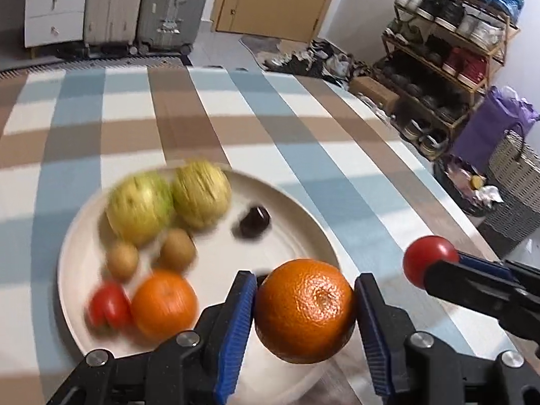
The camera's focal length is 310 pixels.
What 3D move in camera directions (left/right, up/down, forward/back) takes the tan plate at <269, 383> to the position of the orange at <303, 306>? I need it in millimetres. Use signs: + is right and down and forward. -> 21, -74, -59
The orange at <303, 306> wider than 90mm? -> No.
